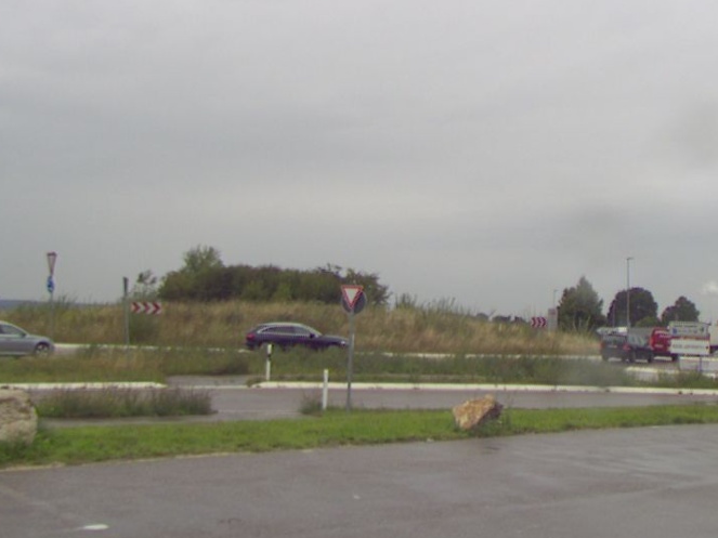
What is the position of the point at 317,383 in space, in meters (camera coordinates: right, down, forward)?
(-1.31, 3.49, 33.82)

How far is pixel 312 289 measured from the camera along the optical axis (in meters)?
66.8

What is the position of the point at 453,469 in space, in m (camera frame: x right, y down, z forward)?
(0.88, 1.83, 10.10)

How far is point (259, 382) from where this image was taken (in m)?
33.4

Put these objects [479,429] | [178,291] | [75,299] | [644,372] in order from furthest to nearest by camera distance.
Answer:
[178,291] → [75,299] → [644,372] → [479,429]

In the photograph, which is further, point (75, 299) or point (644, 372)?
point (75, 299)

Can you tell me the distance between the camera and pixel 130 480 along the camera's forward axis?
29.6ft

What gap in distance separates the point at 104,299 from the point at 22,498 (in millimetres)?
53567

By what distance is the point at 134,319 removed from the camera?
51275 mm

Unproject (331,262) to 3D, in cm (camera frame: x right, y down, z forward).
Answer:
(-185, -37, 7231)

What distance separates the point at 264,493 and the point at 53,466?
2.26m

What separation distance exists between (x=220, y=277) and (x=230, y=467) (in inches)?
2273

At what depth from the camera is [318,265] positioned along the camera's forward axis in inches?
2863

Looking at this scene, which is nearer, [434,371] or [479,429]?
[479,429]

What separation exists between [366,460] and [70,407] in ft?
48.0

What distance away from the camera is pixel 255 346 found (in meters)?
39.8

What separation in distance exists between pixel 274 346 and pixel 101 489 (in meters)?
31.6

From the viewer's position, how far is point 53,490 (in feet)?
27.4

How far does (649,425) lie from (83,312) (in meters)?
44.5

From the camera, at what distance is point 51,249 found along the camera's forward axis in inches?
1484

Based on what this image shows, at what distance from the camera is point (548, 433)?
13.2 meters

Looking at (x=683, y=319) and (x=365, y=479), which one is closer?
(x=365, y=479)

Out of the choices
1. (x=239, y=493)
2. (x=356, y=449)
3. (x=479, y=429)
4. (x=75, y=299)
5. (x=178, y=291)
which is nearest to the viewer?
(x=239, y=493)
